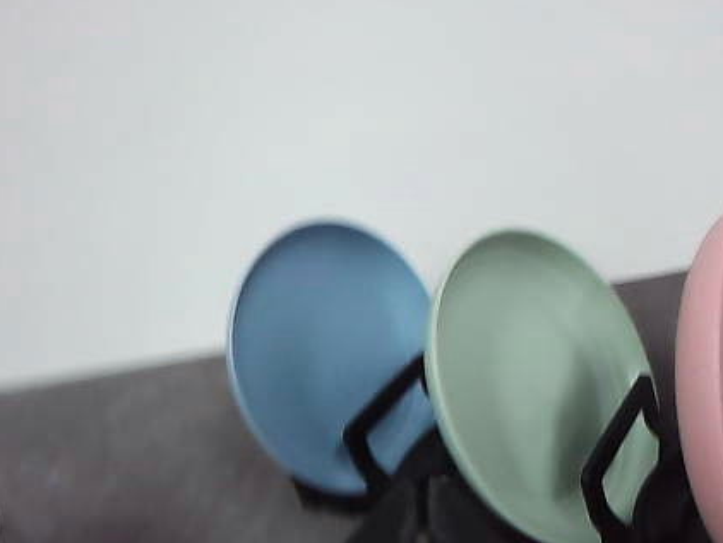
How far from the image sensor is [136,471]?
71.1 cm

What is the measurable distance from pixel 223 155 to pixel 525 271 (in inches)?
16.01

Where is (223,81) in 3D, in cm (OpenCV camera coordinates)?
(-13.1, -18.2, 77.3)

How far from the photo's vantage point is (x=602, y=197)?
2.393 ft

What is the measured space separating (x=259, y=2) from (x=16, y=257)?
41.3 centimetres

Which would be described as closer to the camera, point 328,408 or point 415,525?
point 415,525

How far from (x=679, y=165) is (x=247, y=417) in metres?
0.458

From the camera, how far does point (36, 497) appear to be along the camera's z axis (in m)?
0.721

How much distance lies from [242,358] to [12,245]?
0.504 meters

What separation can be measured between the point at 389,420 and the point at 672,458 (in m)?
0.211

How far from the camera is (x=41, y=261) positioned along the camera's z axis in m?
0.905

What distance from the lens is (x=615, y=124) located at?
0.699 metres

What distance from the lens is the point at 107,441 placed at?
778mm

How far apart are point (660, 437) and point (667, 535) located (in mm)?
68

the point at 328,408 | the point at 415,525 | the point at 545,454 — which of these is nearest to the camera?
the point at 415,525

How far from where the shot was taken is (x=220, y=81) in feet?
2.539

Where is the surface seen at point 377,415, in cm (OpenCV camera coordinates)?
(1.1, 10.3, 54.7)

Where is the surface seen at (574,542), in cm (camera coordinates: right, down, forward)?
(11.9, 15.2, 42.0)

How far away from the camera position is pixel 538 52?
69.0 centimetres

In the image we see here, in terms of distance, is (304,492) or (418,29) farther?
(418,29)

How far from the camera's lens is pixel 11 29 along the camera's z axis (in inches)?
31.74

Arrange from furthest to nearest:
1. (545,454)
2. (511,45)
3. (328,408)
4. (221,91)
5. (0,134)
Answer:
(0,134)
(221,91)
(511,45)
(328,408)
(545,454)

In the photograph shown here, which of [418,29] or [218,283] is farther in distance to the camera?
[218,283]
